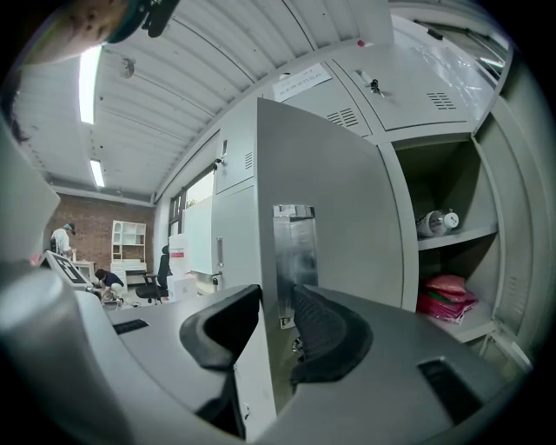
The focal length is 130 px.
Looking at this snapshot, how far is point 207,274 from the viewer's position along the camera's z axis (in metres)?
1.910

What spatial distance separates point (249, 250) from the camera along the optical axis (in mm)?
373

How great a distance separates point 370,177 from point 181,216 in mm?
3398

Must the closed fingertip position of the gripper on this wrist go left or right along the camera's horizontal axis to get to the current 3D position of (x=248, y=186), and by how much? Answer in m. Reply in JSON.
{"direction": "left", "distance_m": 0.079}

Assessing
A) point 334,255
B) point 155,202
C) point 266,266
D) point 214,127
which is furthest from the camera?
point 155,202

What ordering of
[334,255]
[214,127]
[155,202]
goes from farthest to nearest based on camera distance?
[155,202], [214,127], [334,255]

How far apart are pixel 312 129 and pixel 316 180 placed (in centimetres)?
6.8

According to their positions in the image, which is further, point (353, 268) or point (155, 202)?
point (155, 202)

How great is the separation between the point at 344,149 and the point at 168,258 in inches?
104.80

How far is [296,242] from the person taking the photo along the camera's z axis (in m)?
0.114

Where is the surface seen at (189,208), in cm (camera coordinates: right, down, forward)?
(-178.1, -24.4, 243.6)

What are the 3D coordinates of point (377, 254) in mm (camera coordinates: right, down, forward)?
(135, 46, 146)

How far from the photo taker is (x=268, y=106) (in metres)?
0.126

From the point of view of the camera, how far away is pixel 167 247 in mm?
1908

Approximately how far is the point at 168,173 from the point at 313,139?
3.557 metres

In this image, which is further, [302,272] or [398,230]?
[398,230]

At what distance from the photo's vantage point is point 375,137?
0.712 feet

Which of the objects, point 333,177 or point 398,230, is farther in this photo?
point 398,230

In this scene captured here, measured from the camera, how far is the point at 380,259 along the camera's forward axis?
14.8cm

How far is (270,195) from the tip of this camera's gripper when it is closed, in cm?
7.6

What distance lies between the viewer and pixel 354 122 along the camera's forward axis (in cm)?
24.4

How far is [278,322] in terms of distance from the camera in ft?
0.331

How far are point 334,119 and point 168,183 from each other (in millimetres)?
3704

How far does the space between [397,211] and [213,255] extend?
56.7 centimetres

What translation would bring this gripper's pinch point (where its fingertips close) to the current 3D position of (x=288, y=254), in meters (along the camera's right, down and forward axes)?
(0.018, -0.023, 0.005)

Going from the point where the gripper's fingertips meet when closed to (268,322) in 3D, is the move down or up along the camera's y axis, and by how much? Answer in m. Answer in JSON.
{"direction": "down", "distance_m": 0.038}

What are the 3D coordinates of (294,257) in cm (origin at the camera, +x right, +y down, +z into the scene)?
(1.6, 3.3, 11.2)
